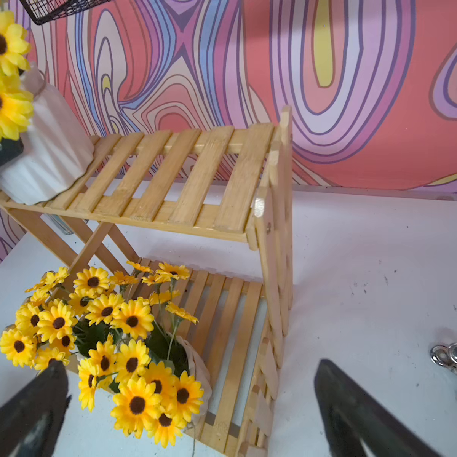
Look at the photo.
I need to move sideways to line up with the metal clip seen at x=455, y=357, and the move is 11.7 inches to the right.
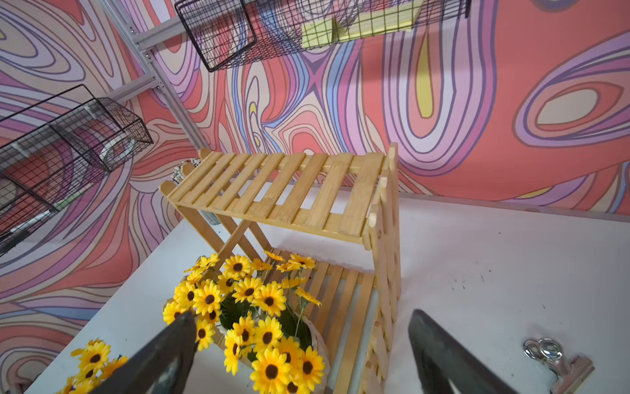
I need to move sideways to line up with the metal clip seen at x=543, y=349, and the move is 12.5 inches to the right.
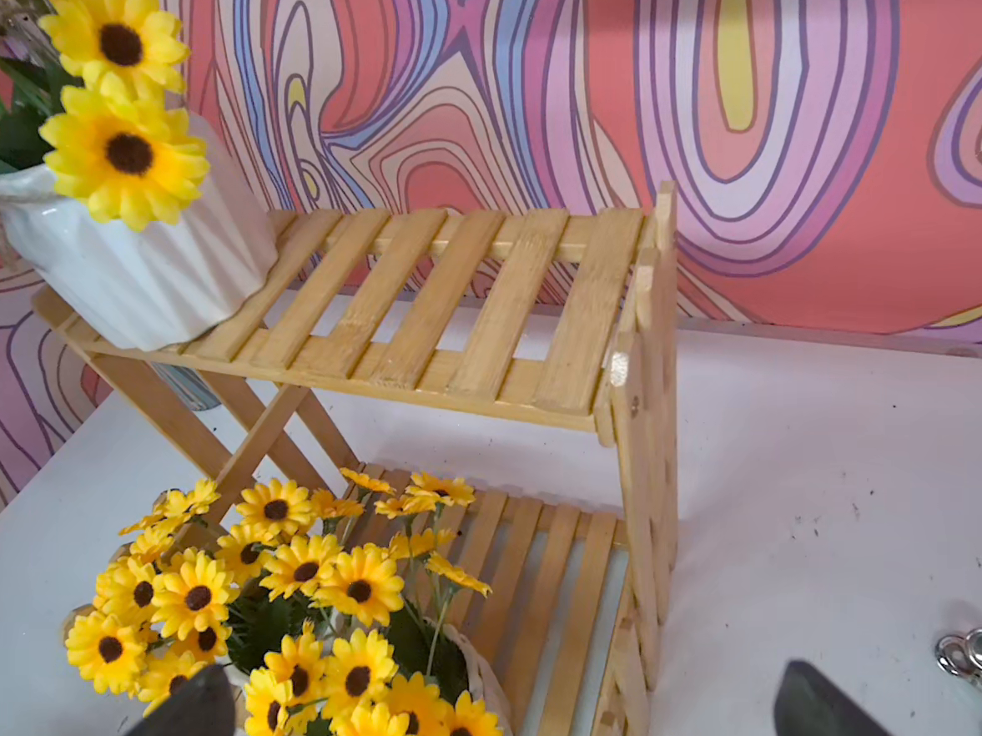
I need to move sideways to line up with the metal clip seen at x=979, y=654, and the move is 11.0 inches to the right.
